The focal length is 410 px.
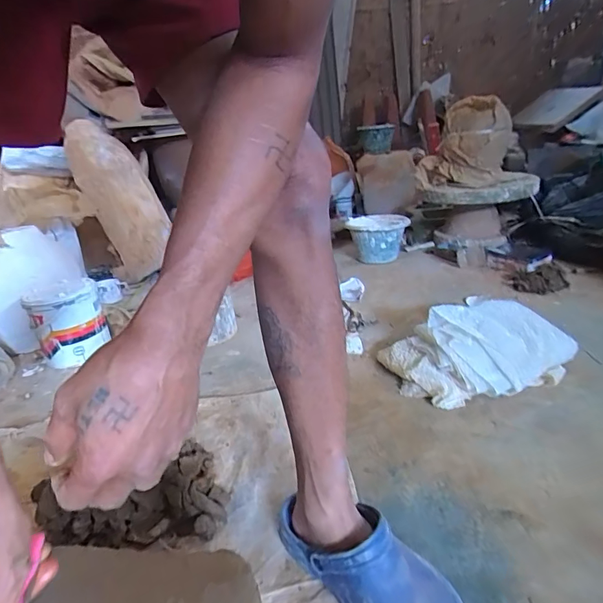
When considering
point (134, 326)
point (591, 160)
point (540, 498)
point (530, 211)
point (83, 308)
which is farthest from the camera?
point (591, 160)

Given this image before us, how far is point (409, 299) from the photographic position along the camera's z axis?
4.308 ft

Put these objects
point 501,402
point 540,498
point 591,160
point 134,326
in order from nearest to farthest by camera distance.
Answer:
1. point 134,326
2. point 540,498
3. point 501,402
4. point 591,160

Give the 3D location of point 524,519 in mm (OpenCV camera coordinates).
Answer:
(307, 300, 558)

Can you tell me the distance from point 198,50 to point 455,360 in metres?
0.712

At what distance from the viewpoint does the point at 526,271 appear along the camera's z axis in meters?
1.339

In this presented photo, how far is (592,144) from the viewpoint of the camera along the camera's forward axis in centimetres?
215.1

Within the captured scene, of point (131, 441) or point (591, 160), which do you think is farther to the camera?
point (591, 160)

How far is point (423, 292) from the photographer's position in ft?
4.332

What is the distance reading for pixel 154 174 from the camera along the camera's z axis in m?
1.937

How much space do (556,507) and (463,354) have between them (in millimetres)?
335

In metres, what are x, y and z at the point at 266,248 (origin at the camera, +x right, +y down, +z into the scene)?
(-0.036, -0.054, 0.413)

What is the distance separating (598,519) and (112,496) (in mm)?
622

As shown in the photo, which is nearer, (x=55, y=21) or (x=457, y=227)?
(x=55, y=21)

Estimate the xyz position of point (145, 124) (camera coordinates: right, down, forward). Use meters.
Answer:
(-0.704, -0.797, 1.826)

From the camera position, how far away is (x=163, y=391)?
268 millimetres

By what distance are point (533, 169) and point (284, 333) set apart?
2293mm

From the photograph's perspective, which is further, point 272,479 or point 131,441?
point 272,479

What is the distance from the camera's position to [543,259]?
1385 mm

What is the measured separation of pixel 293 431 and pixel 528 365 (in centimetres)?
57.9

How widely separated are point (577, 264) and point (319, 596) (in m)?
1.319

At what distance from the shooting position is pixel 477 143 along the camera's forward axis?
4.981 ft

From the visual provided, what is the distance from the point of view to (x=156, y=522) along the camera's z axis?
0.607 metres
